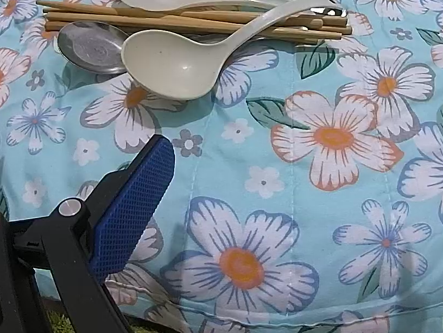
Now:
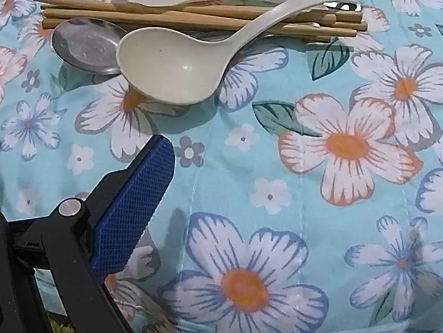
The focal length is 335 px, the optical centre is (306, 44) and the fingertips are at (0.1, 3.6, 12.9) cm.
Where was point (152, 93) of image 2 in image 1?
[155, 89]
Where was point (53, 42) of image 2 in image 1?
[58, 43]
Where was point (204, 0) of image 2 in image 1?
[200, 5]
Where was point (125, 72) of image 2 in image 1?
[129, 70]
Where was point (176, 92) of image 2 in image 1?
[176, 90]
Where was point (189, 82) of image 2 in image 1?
[188, 81]
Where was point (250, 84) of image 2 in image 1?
[244, 82]
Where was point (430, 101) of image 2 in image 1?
[410, 98]
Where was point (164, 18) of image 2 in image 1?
[163, 22]
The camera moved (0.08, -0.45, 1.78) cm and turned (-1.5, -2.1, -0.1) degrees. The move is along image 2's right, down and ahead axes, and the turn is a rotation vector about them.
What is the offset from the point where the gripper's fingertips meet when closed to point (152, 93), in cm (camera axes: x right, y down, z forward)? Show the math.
Match in image 1: (155, 89)
Lens distortion: significant, but it mostly cancels in the depth
With the camera's turn undone = (155, 89) rotated by (1.5, 2.1, 0.1) degrees = (170, 79)
Shift in x = 170 − 152 = 18 px
Pixels from centre = 170 − 306 = -136 px
Depth = (focal length × move right − pixels from centre × move ahead) / shift = (335 × 0.08 − (-136) × 1.78) / 18 = (26.8 − (-242.08)) / 18 = 268.88 / 18 = 14.9 cm
Right of the camera ≈ -7.5 cm
Down from the camera ≈ 2.3 cm
Offset = (right, down, depth) − fingertips = (-7.5, 2.3, 14.9) − (0.1, 3.6, 12.9) = (-7.6, -1.3, 2.0) cm
Between the fingers? no
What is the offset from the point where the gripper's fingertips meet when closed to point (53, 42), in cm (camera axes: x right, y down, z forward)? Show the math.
Match in image 1: (58, 43)
Lens distortion: too large to triangulate
Depth ≈ 16.4 cm
Right of the camera ≈ -15.7 cm
Down from the camera ≈ -0.2 cm
Offset = (right, down, depth) − fingertips = (-15.7, -0.2, 16.4) − (0.1, 3.6, 12.9) = (-15.8, -3.8, 3.5) cm
Between the fingers? no
